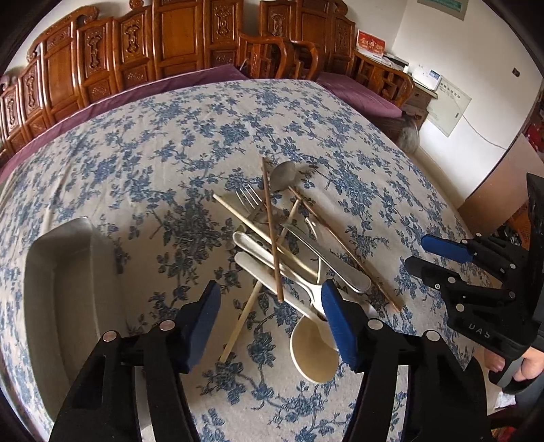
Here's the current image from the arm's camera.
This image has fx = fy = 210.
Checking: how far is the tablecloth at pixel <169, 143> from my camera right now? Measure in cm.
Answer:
Roughly 29.2 cm.
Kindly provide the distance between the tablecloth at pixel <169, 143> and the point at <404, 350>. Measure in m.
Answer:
It comes to 0.372 m.
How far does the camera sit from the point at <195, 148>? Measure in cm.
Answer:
29.0 cm, roughly.
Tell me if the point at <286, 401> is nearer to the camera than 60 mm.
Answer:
No
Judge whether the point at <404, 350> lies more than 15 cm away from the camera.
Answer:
No
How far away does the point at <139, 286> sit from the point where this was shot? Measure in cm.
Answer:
Maybe 17.5 cm.
